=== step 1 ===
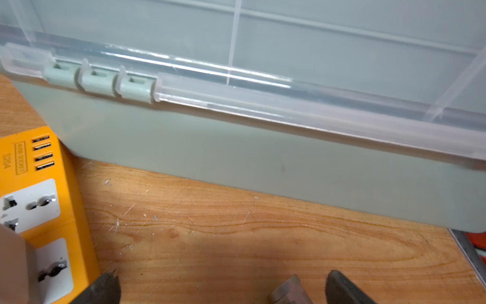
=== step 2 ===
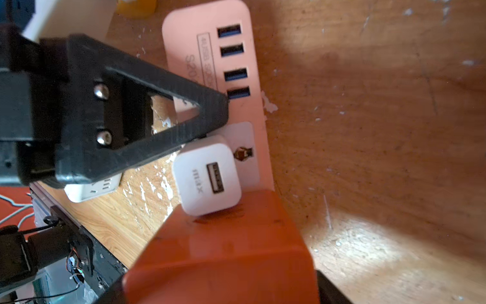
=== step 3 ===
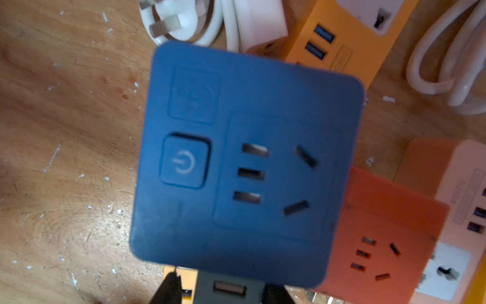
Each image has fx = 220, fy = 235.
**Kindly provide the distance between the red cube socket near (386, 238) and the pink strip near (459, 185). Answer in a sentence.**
distance from the red cube socket near (386, 238) to the pink strip near (459, 185) is roughly 7.6 cm

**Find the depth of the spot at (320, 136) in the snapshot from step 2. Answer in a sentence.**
The camera sees the spot at (320, 136) in the snapshot from step 2 at a depth of 13.2 cm.

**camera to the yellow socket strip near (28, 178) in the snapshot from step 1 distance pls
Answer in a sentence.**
The estimated depth of the yellow socket strip near (28, 178) in the snapshot from step 1 from the camera is 14.7 cm.

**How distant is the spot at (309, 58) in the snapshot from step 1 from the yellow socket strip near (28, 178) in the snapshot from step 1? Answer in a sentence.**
The vector from the yellow socket strip near (28, 178) in the snapshot from step 1 to the spot at (309, 58) in the snapshot from step 1 has a length of 20.8 cm.

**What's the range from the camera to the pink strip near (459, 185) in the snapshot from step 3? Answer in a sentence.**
The depth of the pink strip near (459, 185) in the snapshot from step 3 is 15.0 cm.

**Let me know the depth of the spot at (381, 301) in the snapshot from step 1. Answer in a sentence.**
In camera coordinates, the spot at (381, 301) in the snapshot from step 1 has a depth of 17.4 cm.

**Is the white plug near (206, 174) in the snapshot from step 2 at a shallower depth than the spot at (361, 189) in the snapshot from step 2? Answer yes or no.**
Yes

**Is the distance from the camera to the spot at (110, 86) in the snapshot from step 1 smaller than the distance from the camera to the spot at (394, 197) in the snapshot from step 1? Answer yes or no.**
Yes

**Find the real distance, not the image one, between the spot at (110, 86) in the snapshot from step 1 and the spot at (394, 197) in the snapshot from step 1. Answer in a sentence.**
A string stretched from the spot at (110, 86) in the snapshot from step 1 to the spot at (394, 197) in the snapshot from step 1 would measure 21.9 cm.

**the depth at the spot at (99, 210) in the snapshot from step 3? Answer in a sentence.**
The camera is separated from the spot at (99, 210) in the snapshot from step 3 by 14.0 cm.

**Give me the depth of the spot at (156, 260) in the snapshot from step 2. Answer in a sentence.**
The distance between the lens and the spot at (156, 260) in the snapshot from step 2 is 6.8 cm.

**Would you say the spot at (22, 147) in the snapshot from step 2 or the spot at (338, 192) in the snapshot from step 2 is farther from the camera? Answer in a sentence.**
Depth comparison of the spot at (22, 147) in the snapshot from step 2 and the spot at (338, 192) in the snapshot from step 2: the farther is the spot at (338, 192) in the snapshot from step 2.

